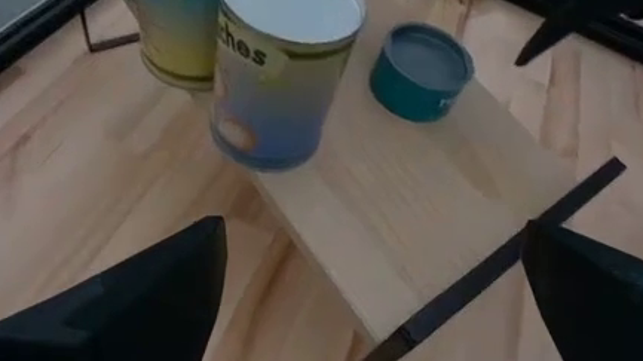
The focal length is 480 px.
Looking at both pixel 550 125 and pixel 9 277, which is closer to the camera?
pixel 9 277

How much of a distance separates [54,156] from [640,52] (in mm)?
803

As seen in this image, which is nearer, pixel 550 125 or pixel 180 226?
pixel 180 226

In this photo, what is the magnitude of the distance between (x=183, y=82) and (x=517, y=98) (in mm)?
444

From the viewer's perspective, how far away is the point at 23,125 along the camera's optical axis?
1.387 feet

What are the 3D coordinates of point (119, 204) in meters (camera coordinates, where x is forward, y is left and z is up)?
(0.404, 0.166, -0.019)

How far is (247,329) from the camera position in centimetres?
37.4

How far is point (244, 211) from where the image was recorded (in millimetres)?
427

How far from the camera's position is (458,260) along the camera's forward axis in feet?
0.905

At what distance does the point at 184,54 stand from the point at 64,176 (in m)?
0.189

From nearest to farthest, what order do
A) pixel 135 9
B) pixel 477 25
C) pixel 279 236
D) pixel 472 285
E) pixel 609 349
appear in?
pixel 609 349 → pixel 472 285 → pixel 135 9 → pixel 279 236 → pixel 477 25

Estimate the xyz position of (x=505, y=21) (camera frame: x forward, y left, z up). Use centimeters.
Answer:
(69.0, -27.3, 23.5)

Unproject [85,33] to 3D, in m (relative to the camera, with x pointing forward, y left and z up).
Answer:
(0.486, 0.237, 0.148)

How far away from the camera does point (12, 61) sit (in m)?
0.454

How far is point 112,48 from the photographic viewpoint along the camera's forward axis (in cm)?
49.4

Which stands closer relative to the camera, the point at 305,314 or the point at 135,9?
the point at 135,9

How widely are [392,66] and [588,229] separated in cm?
33.5

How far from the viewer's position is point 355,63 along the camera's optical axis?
0.350 metres

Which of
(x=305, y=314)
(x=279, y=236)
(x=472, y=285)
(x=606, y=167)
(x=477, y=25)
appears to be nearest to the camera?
(x=472, y=285)

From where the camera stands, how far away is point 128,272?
3.07 inches

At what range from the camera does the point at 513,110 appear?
0.581 m

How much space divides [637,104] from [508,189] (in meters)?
0.479
